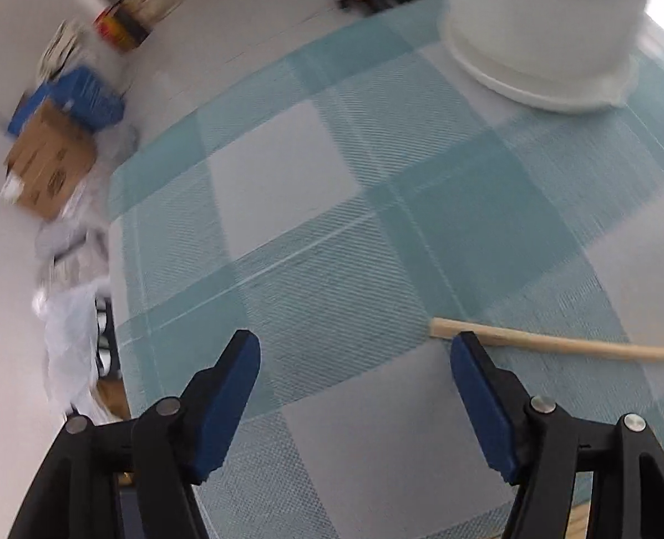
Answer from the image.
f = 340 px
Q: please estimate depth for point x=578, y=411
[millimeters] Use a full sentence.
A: The camera sees point x=578, y=411 at a depth of 103 millimeters.
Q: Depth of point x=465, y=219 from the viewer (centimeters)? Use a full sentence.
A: From where the picture was taken, point x=465, y=219 is about 14.1 centimeters away.
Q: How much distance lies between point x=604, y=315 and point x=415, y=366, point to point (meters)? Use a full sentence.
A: Measured in 3D, the distance from point x=604, y=315 to point x=415, y=366 is 0.086 meters.
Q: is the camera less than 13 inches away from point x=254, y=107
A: Yes
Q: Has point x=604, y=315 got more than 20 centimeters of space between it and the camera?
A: No
